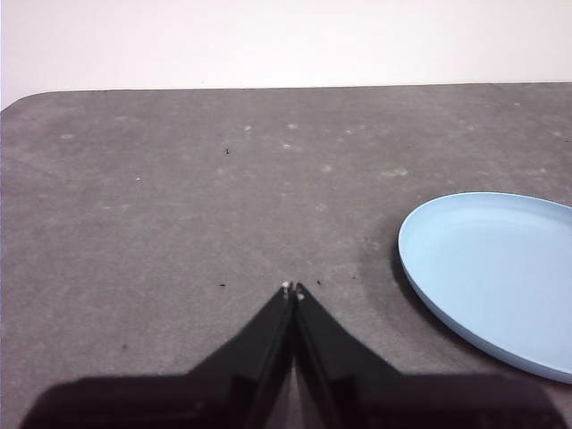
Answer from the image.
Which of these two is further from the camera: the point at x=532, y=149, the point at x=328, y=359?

the point at x=532, y=149

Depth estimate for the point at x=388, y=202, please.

0.415 meters

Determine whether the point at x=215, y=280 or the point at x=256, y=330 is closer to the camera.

the point at x=256, y=330

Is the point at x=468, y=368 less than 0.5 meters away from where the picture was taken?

yes

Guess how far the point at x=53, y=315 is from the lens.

0.275 meters

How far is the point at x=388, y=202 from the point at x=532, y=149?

0.256 meters

